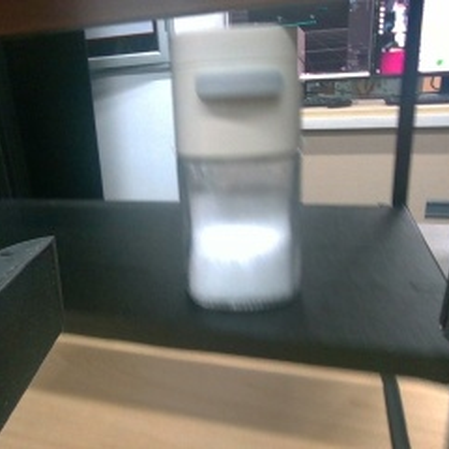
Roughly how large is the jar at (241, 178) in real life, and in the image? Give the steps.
Physical span ≈ 12.2 cm
Edges: (232, 26), (249, 310)
Apparent span = √((249 − 232)² + (310 − 26)²) = 285 px
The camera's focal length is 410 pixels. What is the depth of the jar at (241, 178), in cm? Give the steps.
Distance from the camera = focal length × physical span ÷ apparent span = 410 × 12.2 ÷ 285 = 17.6 cm
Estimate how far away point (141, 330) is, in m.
0.19
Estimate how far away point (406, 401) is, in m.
0.35
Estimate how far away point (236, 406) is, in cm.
35.8
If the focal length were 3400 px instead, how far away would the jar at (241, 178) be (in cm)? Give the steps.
Distance from the camera = focal length × physical span ÷ apparent span = 3400 × 12.2 ÷ 285 = 145.5 cm
